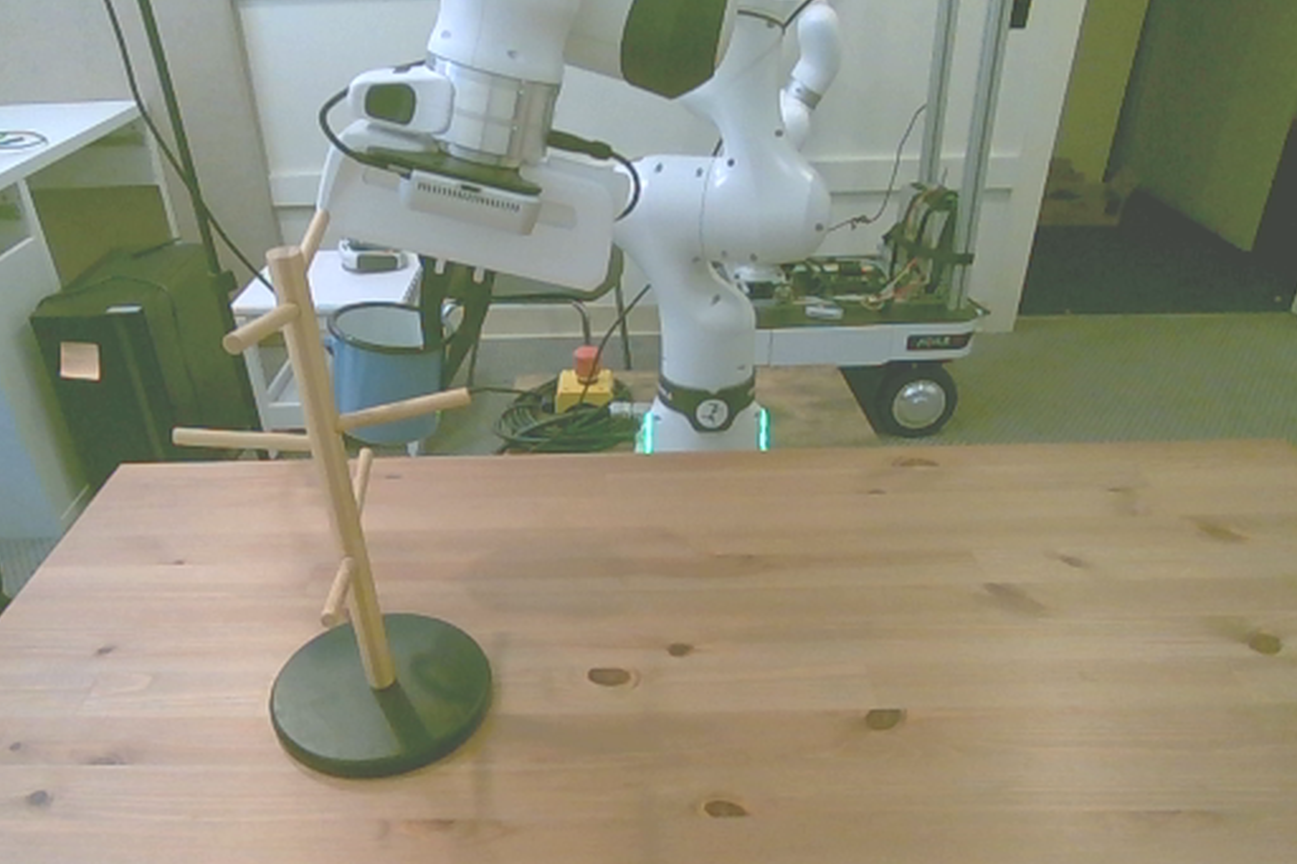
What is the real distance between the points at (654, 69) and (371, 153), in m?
0.194
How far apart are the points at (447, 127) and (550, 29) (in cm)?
8.5
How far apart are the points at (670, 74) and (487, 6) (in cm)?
13.7
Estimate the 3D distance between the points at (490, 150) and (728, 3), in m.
0.185
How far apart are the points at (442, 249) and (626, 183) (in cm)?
13.3
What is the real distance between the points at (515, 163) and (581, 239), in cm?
6.5
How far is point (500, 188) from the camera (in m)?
0.649
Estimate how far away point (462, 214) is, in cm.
65.5
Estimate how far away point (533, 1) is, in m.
0.569
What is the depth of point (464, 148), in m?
0.621
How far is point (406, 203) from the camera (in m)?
0.651
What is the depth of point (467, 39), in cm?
58.2
